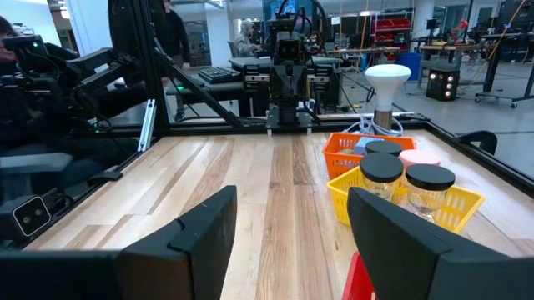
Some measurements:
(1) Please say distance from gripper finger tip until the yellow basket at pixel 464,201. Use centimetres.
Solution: I estimate 32.0 cm.
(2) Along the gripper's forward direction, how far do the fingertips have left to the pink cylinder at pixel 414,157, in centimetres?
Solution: 20.8 cm.
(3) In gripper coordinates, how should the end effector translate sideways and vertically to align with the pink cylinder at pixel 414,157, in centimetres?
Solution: Go 16.5 cm right and 6.4 cm down.
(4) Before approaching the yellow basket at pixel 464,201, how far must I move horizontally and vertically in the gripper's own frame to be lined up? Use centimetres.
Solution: You'd move 22.9 cm right and 11.6 cm down.
